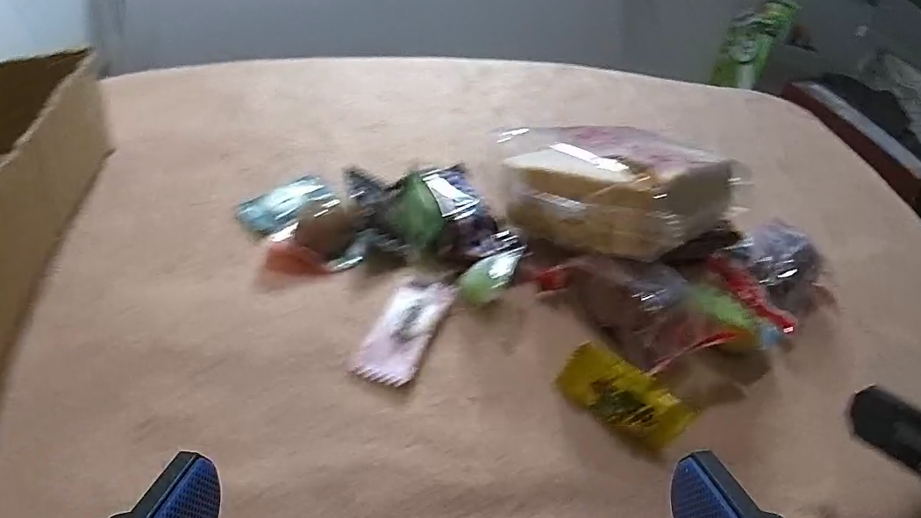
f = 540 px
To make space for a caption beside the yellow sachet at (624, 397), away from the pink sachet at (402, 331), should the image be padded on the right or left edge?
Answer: right
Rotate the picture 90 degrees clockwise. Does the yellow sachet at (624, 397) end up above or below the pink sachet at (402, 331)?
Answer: below
